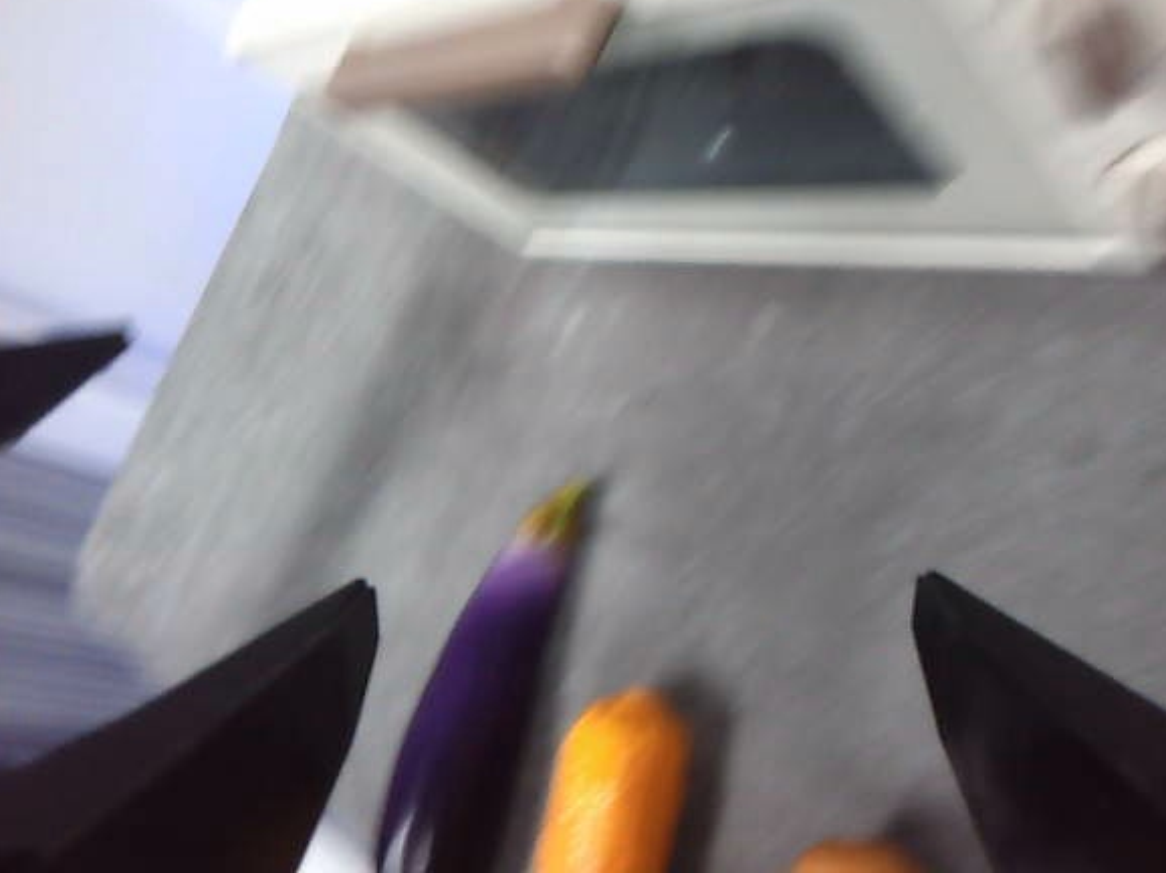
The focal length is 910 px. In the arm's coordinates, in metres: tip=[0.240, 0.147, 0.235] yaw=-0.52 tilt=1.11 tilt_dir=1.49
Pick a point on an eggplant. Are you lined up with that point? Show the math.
Eggplant: at (491, 664)
Spot straight below the gripper: (1119, 806)
Offset right in the picture ≈ -0.227 m
Offset up in the picture ≈ 0.069 m
Picture right, in the arm's axes = (cos(yaw), sin(yaw)) = (cos(-0.52), sin(-0.52)) = (0.868, -0.497)
Picture up, in the arm's axes = (-sin(yaw), cos(yaw)) = (0.497, 0.868)
Move = offset right × picture right + offset up × picture up = -0.227 × (0.868, -0.497) + 0.069 × (0.497, 0.868) = (-0.163, 0.173) m
Target = tip + move = (0.240, 0.147) + (-0.163, 0.173) = (0.077, 0.320) m
Length of the move = √((-0.163)² + 0.173²) = 0.238 m
Lined up (within 0.02 m)? 0.238 ≥ 0.02, so no
